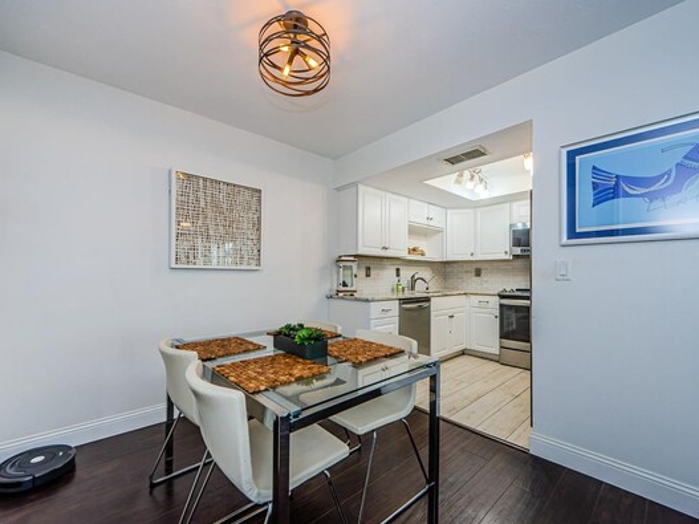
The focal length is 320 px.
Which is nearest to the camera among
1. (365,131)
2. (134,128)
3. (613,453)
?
(613,453)

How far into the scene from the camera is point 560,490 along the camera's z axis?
6.04 ft

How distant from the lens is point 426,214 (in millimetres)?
4746

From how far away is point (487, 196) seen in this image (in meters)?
4.78

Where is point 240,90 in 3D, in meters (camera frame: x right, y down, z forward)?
(-0.85, -1.32, 2.40)

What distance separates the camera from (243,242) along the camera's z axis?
118 inches

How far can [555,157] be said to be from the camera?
2.15m

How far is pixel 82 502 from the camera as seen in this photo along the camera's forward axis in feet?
5.20

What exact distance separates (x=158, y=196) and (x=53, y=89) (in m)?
0.93

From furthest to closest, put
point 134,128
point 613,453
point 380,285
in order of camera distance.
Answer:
point 380,285
point 134,128
point 613,453

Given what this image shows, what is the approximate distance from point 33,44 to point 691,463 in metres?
4.39

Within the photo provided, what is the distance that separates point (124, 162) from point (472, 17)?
8.41 feet

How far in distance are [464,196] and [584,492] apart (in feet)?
11.8

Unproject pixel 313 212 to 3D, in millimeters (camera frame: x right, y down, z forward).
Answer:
(-439, -575, 3697)

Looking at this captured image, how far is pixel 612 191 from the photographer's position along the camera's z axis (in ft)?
6.39

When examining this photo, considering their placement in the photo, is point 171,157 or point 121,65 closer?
point 121,65

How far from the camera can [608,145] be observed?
6.44ft

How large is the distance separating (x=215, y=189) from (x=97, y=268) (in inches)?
44.1

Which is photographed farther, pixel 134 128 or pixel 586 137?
pixel 134 128

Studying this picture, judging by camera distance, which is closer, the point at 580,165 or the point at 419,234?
the point at 580,165

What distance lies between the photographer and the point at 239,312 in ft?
9.83

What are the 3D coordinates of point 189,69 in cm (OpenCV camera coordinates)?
(-113, -134, 215)

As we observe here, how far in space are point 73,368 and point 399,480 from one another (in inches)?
90.8
